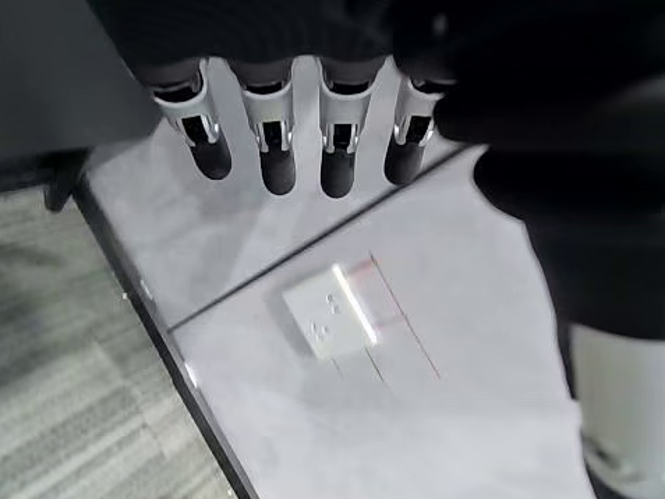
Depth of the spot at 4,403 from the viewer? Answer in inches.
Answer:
Close to 20.9 inches.
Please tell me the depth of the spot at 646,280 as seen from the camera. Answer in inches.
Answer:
That's 2.7 inches.
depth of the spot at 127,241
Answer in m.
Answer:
Estimated at 0.686 meters.
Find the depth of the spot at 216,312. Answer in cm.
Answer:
The depth is 58.7 centimeters.
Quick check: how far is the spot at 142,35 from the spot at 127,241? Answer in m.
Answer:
I'd say 0.671 meters.
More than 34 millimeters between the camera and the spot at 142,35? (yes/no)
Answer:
yes
